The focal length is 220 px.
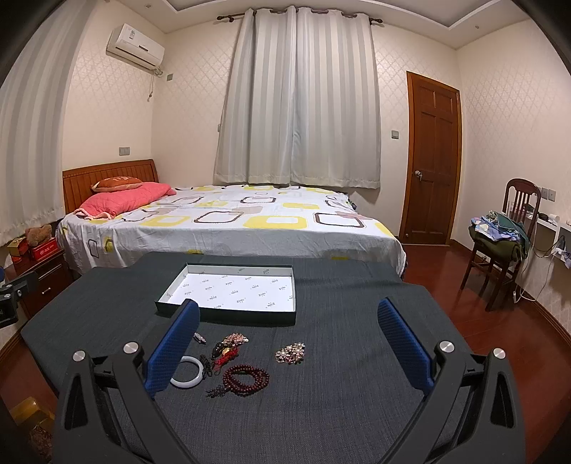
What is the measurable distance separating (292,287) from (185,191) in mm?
1854

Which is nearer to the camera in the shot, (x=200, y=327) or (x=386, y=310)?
(x=386, y=310)

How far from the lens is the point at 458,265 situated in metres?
1.766

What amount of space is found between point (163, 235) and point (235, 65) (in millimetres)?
1980

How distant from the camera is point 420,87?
66.63 inches

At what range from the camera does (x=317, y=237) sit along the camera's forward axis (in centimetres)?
80.8

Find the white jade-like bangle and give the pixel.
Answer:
[187, 371]

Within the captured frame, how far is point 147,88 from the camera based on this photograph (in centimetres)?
167.8

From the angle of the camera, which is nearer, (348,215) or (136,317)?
(136,317)

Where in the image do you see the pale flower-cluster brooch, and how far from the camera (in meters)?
[291, 352], 0.360 meters

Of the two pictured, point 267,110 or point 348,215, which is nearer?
point 348,215

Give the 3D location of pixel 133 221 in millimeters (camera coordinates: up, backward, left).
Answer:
(100, -956, 829)

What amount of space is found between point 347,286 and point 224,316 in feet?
1.094

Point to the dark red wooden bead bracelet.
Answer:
(246, 380)

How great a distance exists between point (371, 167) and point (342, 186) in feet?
1.234

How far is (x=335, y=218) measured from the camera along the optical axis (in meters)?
1.016

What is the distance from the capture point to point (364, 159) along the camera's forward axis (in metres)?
1.981

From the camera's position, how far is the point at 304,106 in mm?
1821

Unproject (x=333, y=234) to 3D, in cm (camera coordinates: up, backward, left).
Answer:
(2.3, -80.3, -16.8)

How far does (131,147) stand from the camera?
174.0cm
